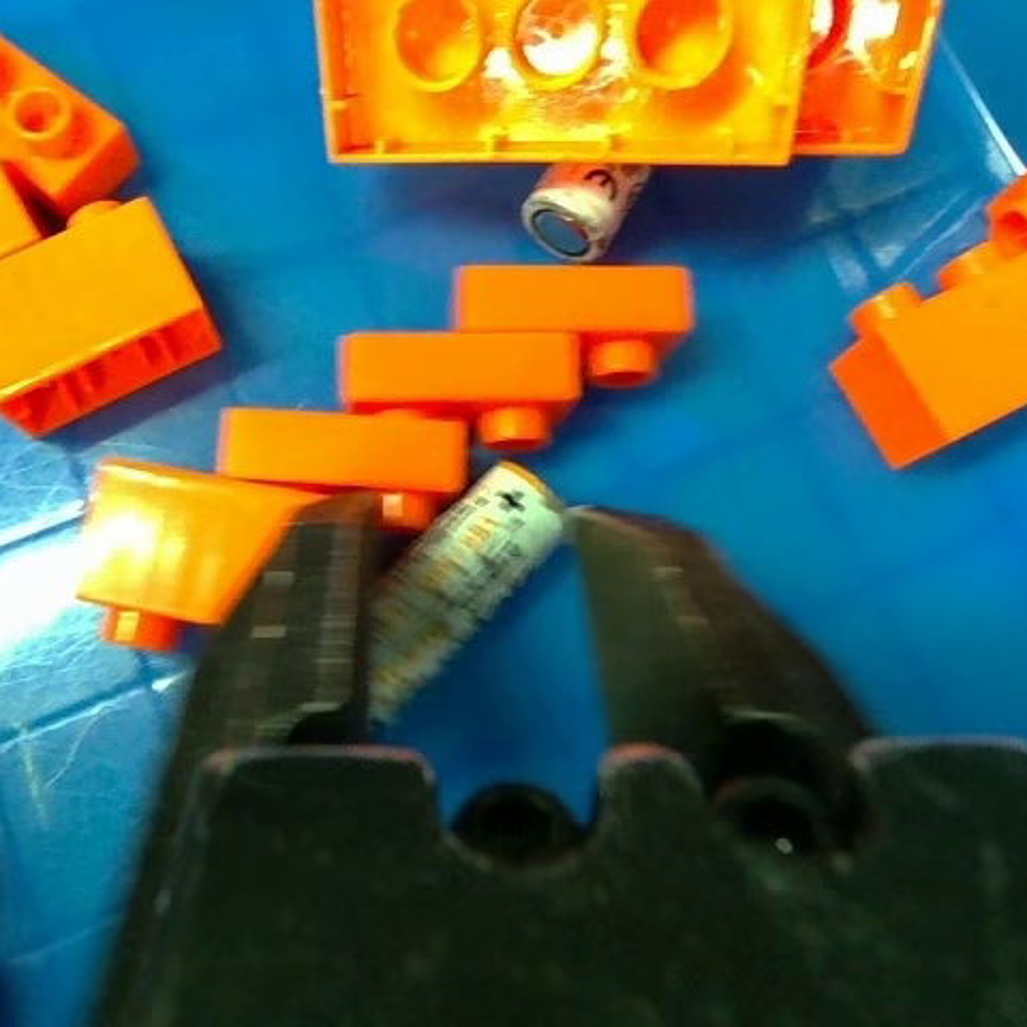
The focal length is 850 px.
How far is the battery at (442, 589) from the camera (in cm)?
10.7
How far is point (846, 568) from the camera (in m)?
0.118
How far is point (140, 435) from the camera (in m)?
0.118
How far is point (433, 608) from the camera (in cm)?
10.9
